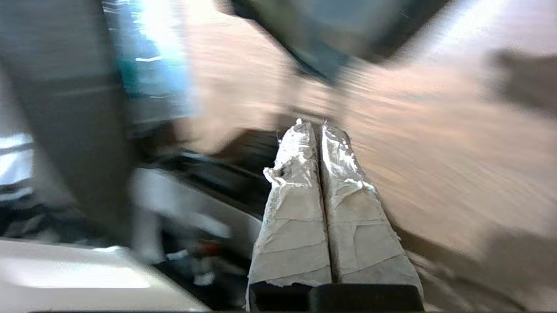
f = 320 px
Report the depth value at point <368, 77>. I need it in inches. roughly 20.3in
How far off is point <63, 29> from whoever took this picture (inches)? roughly 24.0in
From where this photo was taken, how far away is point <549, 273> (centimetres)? roughly 48.2cm
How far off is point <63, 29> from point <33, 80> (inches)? roughly 4.4in
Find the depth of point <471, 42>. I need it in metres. roughly 0.412m
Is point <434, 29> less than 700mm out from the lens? yes
